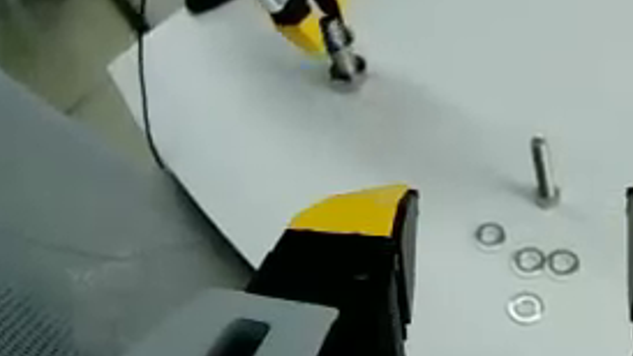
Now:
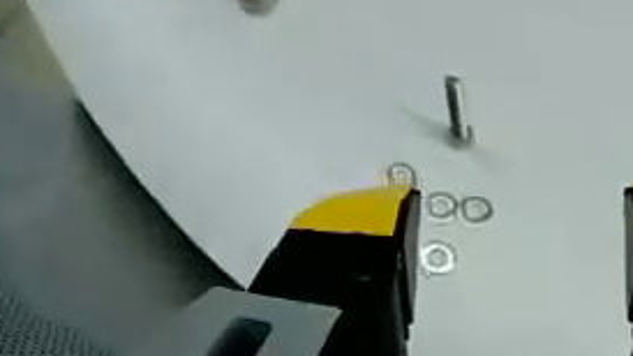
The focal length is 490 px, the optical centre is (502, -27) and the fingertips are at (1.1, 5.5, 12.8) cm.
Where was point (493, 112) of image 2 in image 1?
[578, 168]
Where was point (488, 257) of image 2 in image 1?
[574, 307]
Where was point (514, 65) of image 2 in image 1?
[593, 120]
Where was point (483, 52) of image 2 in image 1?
[564, 109]
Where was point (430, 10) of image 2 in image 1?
[514, 80]
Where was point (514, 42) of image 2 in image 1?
[594, 104]
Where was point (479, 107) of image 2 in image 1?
[564, 166]
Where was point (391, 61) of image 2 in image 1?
[479, 128]
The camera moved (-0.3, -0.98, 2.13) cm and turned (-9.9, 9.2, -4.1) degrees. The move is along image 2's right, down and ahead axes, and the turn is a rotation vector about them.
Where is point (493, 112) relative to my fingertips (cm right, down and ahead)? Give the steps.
In image 1: (578, 168)
Lens distortion: too large to triangulate
Depth by eye ≈ 30.7 cm
Right of the camera ≈ -0.6 cm
Down from the camera ≈ 8.9 cm
Offset = (right, down, depth) − fingertips = (-0.6, 8.9, 30.7) − (1.1, 5.5, 12.8) = (-1.7, 3.4, 17.9) cm
If I closed now, would that point be between the fingertips? no
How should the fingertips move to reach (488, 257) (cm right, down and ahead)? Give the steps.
In image 1: (574, 307)
Lens distortion: too large to triangulate
Depth by eye ≈ 23.4 cm
Right of the camera ≈ -0.7 cm
Down from the camera ≈ 15.4 cm
Offset = (right, down, depth) − fingertips = (-0.7, 15.4, 23.4) − (1.1, 5.5, 12.8) = (-1.8, 9.9, 10.6) cm
If I closed now, would that point be between the fingertips? no
